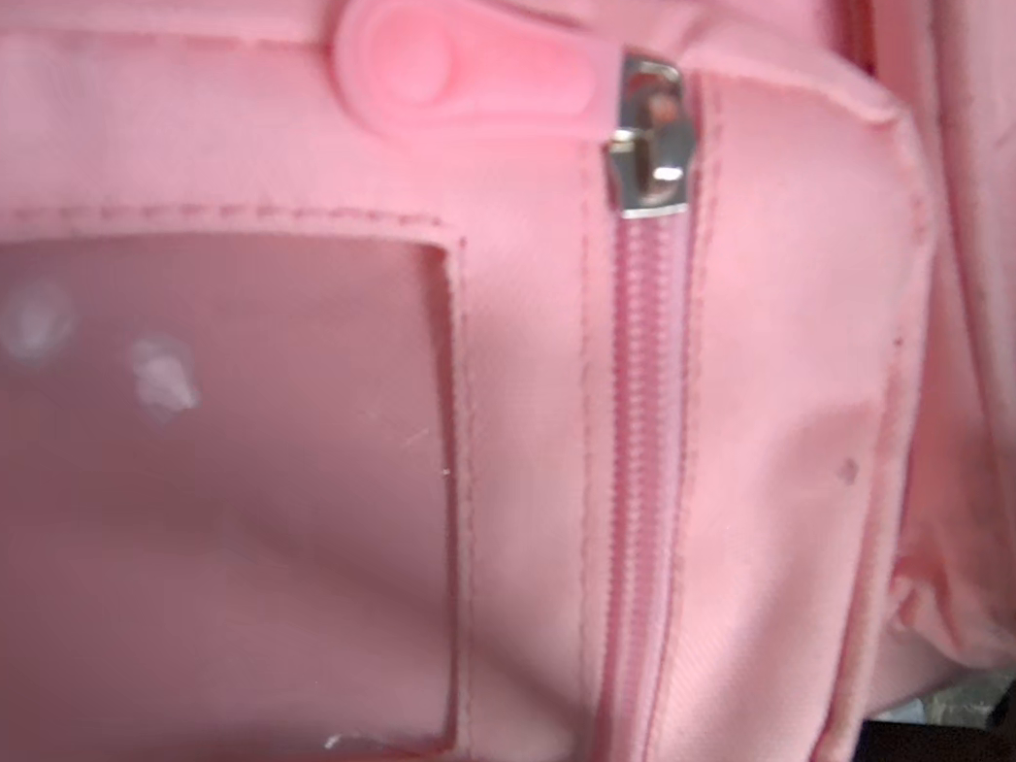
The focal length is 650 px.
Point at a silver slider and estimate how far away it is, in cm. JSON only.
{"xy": [650, 134], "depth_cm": 7.6}
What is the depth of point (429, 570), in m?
0.098
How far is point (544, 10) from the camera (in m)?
0.070
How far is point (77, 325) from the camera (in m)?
0.075
